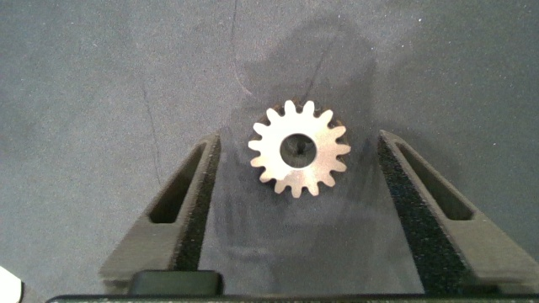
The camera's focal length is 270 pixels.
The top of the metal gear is 2 centimetres above the tabletop.
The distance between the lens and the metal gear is 12 centimetres.
